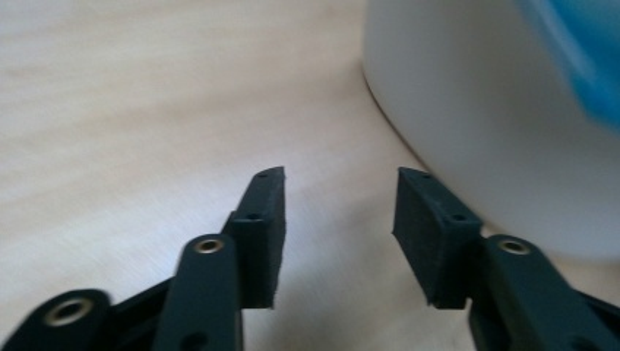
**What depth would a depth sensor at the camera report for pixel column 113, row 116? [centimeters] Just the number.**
17.0

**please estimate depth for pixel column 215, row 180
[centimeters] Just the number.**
14.9

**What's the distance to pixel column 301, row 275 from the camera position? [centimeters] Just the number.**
12.6

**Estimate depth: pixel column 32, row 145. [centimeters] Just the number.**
15.7

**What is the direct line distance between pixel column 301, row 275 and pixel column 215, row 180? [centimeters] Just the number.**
6.0

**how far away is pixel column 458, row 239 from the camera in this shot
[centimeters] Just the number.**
7.2

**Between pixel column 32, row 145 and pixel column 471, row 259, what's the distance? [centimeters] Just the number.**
19.8

